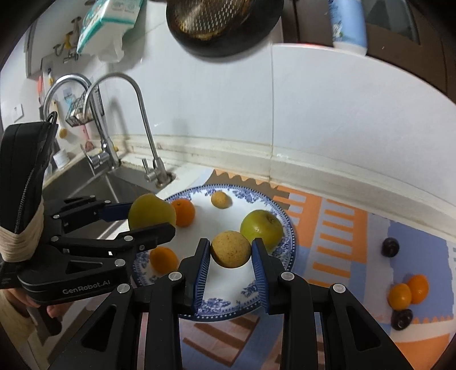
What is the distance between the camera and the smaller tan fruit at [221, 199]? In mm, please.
About 263 mm
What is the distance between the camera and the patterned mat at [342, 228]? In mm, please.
About 217 mm
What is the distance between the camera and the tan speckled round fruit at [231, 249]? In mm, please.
About 105 mm
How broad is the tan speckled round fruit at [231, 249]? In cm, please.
About 2.6 cm
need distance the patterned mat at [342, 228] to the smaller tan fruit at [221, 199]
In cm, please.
About 18.8 cm
